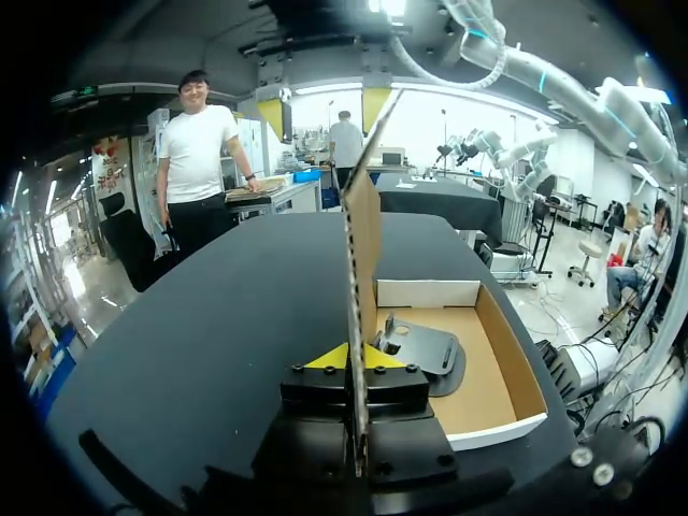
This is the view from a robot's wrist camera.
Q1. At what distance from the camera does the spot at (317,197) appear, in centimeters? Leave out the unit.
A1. 232.6

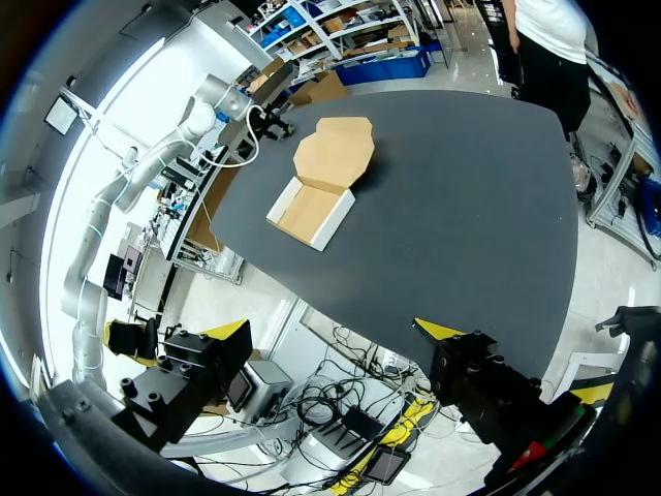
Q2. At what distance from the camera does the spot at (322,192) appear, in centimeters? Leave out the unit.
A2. 54.6

